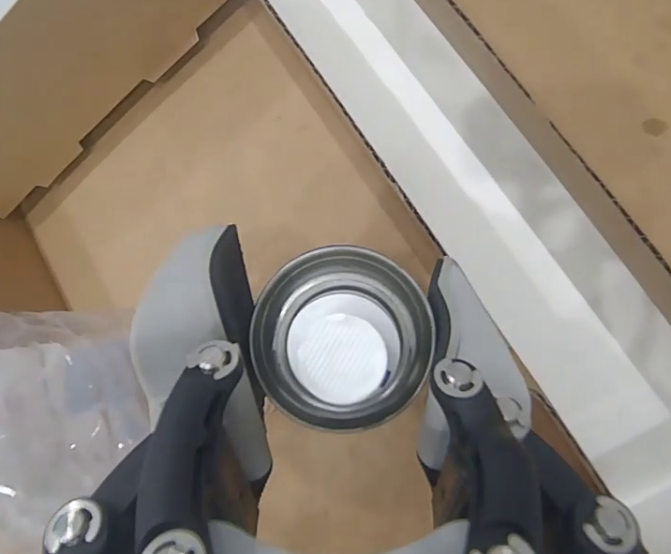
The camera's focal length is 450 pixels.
**Question:** Which is nearest the camera out of the spot at pixel column 609, row 432 and the spot at pixel column 149, row 306? Use a full sentence.
**Answer:** Of the spot at pixel column 609, row 432 and the spot at pixel column 149, row 306, the one in front from the camera's view is the spot at pixel column 149, row 306.

**Question:** Which is nearest the camera out of the spot at pixel column 289, row 108 and the spot at pixel column 238, row 377? Use a full sentence.
**Answer:** Of the spot at pixel column 289, row 108 and the spot at pixel column 238, row 377, the one in front from the camera's view is the spot at pixel column 238, row 377.

**Question:** Which is nearest the camera out of the metal cup seen at column 336, row 352 and the spot at pixel column 387, row 428? Use a full sentence.
**Answer:** Of the metal cup seen at column 336, row 352 and the spot at pixel column 387, row 428, the one in front from the camera's view is the metal cup seen at column 336, row 352.

**Question:** the depth at the plastic bottle seen at column 10, row 406 in cm? Use a full sentence.
**Answer:** The scene depth at the plastic bottle seen at column 10, row 406 is 10.0 cm.

